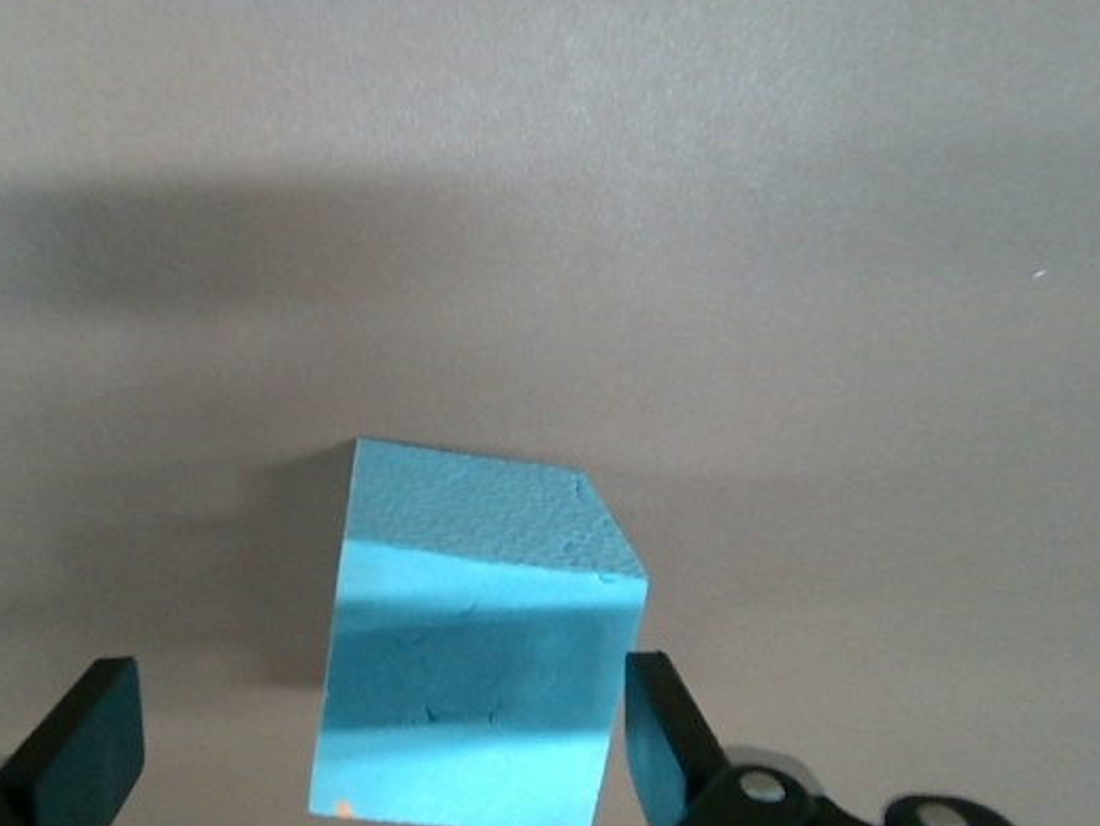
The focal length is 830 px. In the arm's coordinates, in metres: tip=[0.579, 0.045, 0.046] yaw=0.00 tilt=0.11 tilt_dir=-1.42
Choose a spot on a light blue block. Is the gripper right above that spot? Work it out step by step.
Light blue block: pixel (479, 671)
Where the gripper would land: (385, 665)
Gap right in the image ≈ 0.018 m
Gap up in the image ≈ 0.002 m
Image right, in the arm's axes = (cos(yaw), sin(yaw)) = (cos(0.00), sin(0.00)) = (1.000, 0.000)
Image up, in the arm's axes = (-sin(yaw), cos(yaw)) = (0.000, 1.000)
Move = gap right × image right + gap up × image up = 0.018 × (1.000, 0.000) + 0.002 × (0.000, 1.000) = (0.018, 0.002) m
Target = tip + move = (0.579, 0.045) + (0.018, 0.002) = (0.597, 0.047) m
Distance to move = √(0.018² + 0.002²) = 0.018 m
Lined up (within 0.02 m)? 0.018 < 0.02, so yes
